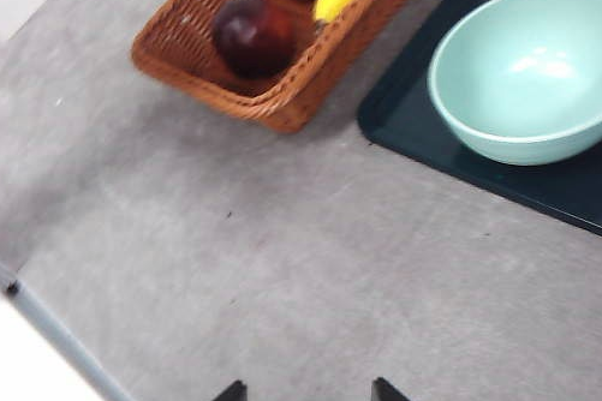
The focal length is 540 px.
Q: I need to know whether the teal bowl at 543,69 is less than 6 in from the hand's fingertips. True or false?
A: False.
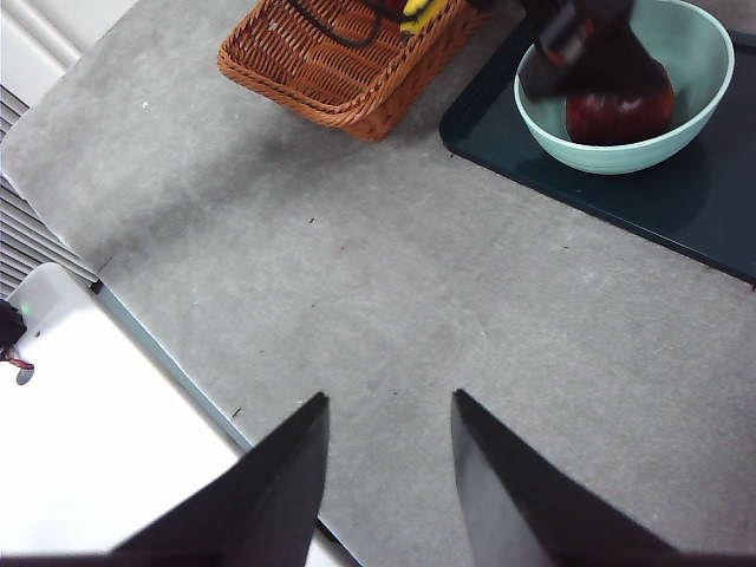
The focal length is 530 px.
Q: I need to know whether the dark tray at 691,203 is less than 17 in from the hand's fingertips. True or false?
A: True.
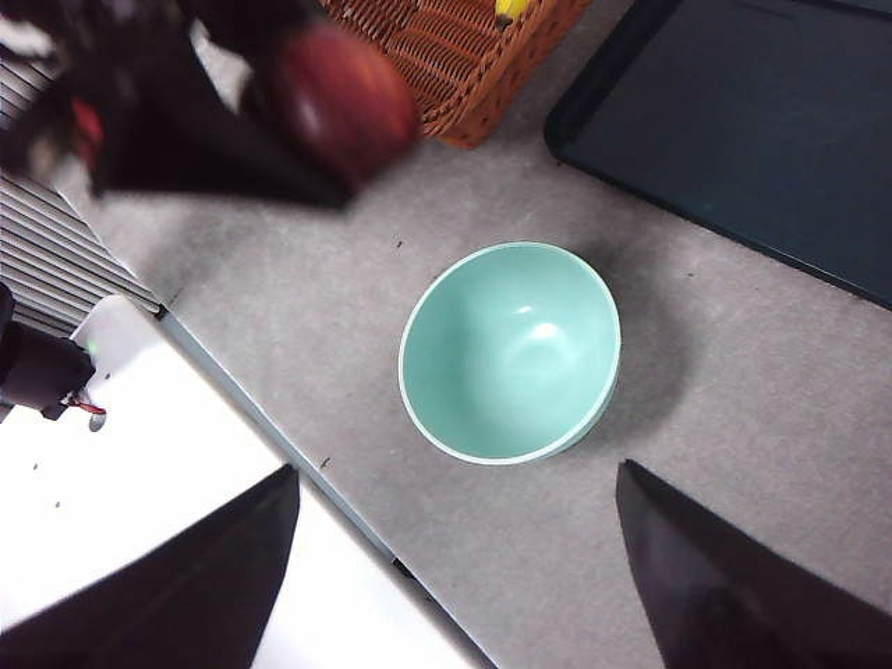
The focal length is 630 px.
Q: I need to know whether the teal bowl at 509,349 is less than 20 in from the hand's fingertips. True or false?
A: True.
